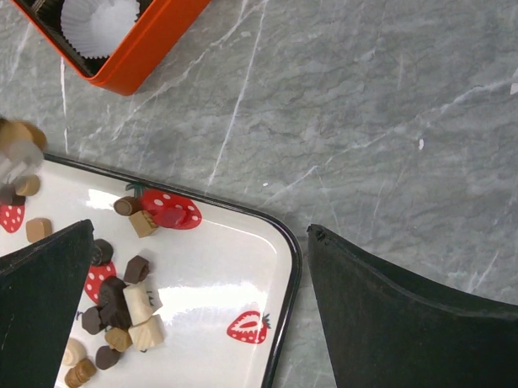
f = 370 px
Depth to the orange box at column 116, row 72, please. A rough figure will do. 32 centimeters.
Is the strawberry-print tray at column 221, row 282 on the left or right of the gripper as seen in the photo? Right.
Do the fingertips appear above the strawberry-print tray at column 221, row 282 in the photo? Yes.
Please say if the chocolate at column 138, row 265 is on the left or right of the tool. Left.
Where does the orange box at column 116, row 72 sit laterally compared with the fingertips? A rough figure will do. Left 8 centimeters.
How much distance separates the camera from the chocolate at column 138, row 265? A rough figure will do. 35 centimeters.
